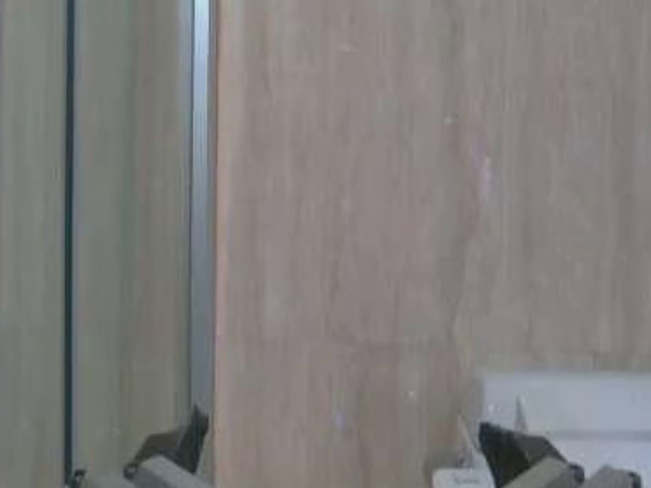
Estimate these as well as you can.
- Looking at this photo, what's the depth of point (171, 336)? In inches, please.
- Somewhere near 30.9 inches.
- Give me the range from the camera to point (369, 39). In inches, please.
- Estimated at 33.7 inches.
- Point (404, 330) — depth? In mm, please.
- About 850 millimetres.
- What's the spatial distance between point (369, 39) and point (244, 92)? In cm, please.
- Best guess: 19.5 centimetres.
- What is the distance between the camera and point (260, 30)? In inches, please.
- It's roughly 33.9 inches from the lens.
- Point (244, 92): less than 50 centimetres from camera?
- no
